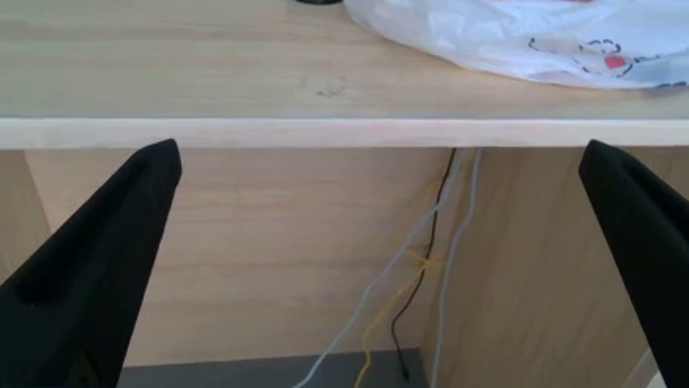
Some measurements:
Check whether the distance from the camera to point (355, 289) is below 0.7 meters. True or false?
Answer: False.
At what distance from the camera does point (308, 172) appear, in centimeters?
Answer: 88.5
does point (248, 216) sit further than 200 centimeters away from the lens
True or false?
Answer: False.
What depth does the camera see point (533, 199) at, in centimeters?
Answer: 69.5
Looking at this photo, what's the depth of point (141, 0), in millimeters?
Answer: 405
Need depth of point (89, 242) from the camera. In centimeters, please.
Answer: 9.4
